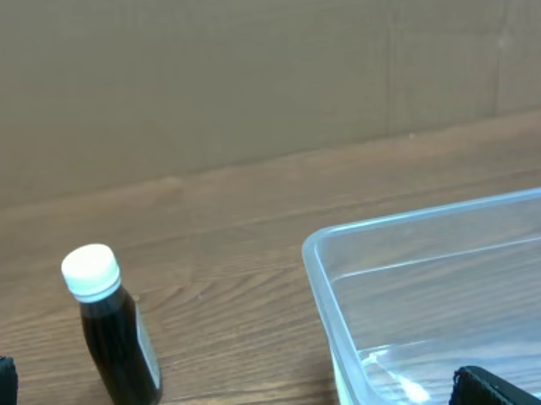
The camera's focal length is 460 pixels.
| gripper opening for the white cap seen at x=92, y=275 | 3 cm. |
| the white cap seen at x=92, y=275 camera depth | 25 cm. |
